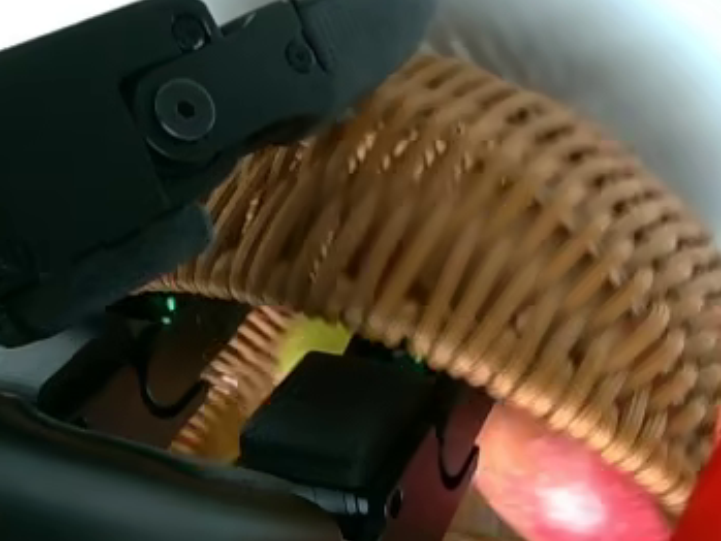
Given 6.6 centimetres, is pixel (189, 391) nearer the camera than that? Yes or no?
no

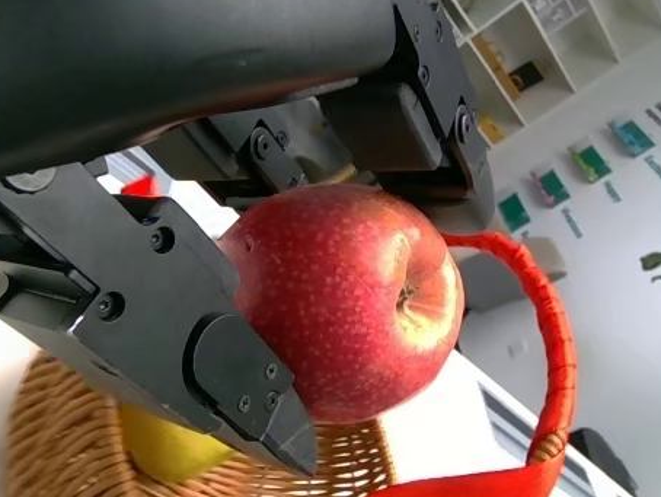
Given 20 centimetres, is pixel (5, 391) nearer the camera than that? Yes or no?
no

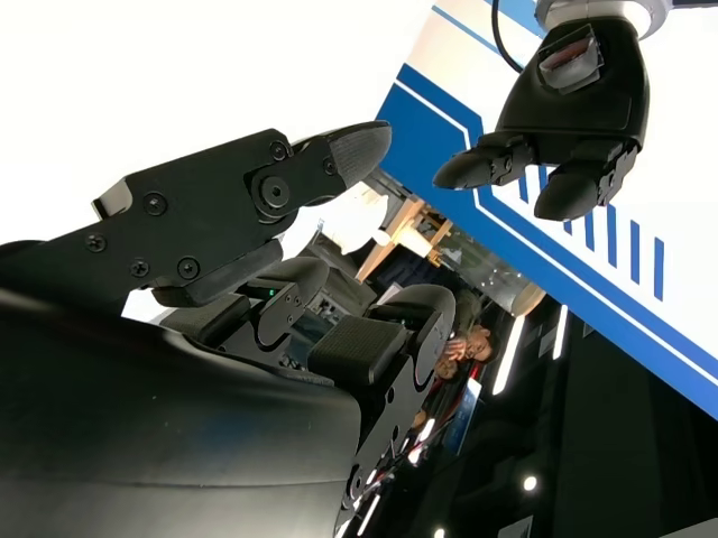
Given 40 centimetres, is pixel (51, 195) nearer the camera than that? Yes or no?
yes

